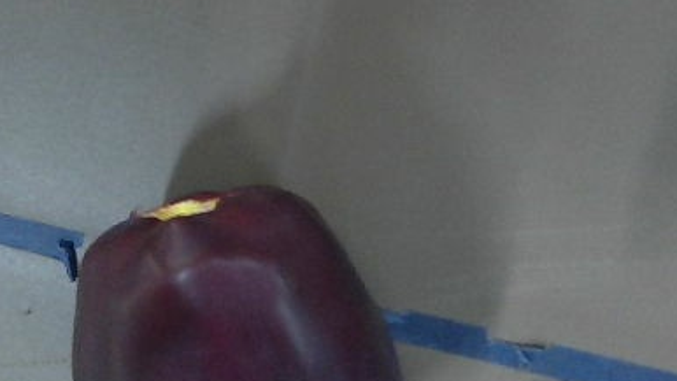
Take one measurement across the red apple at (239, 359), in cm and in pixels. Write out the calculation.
Actual size ≈ 7.2 cm
Edge pixels: (72, 359), (395, 359)
Size in pixels = 395 − 72 = 323 px
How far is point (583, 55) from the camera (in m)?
0.185
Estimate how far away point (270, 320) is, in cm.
15.9
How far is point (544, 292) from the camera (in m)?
0.203
